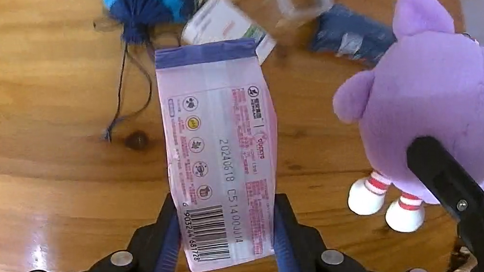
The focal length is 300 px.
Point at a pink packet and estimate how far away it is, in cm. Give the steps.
Pixel: (219, 152)
Opposite edges: (167, 162), (276, 149)
Size in pixels = √((276 − 167)² + (162 − 149)²) = 110 px
True size ≈ 4.1 cm
Depth = focal length × true size ÷ size in pixels = 300 × 4.1 ÷ 110 = 11.2 cm
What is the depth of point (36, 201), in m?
0.219
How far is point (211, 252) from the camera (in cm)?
11.0
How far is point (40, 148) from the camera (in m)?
0.221
